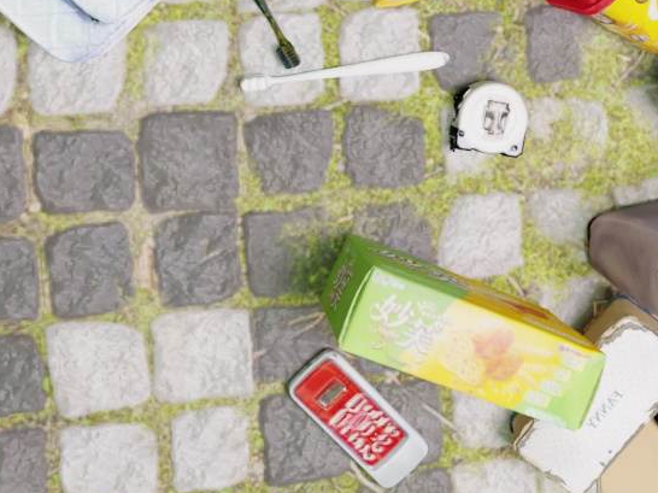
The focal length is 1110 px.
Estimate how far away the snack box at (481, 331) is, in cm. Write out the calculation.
Endpoints: (326, 281), (598, 387)
Actual span ≈ 24.2 cm
Apparent span = √((598 − 326)² + (387 − 281)²) = 292 px
Depth = focal length × actual span / apparent span = 1110 × 24.2 / 292 = 92.0 cm
